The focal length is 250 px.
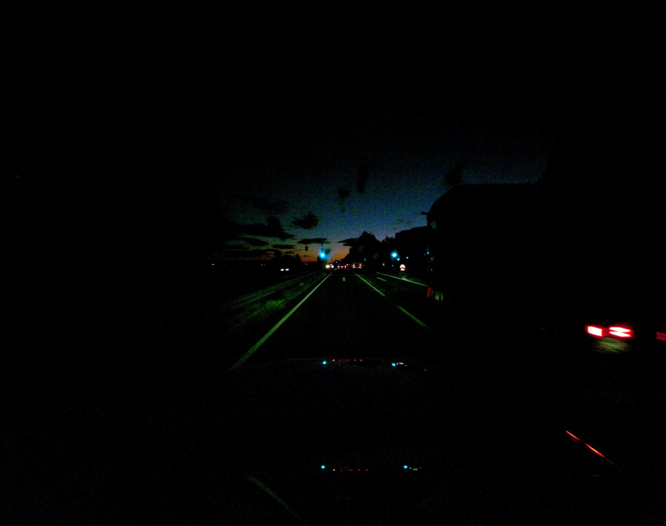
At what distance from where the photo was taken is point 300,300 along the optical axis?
33.7 ft

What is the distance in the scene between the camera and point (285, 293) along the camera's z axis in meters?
10.1

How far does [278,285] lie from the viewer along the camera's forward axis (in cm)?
1057

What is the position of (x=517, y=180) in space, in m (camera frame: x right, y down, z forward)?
(4.31, -1.92, 5.99)

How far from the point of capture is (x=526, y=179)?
19.7 ft

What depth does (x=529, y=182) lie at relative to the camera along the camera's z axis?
235 inches

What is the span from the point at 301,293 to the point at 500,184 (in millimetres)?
9128

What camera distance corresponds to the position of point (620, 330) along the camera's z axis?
2.57 metres

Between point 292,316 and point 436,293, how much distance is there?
444 cm

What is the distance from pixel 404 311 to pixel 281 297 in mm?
4749

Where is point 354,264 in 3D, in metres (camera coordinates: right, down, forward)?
(4.38, 0.83, 63.93)

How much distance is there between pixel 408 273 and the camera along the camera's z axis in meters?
31.1

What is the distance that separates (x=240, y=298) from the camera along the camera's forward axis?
6374 mm

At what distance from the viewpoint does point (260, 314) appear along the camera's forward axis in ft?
21.6

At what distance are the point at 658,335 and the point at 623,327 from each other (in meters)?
0.22

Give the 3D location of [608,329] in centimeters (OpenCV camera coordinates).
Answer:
(291, 72, 268)
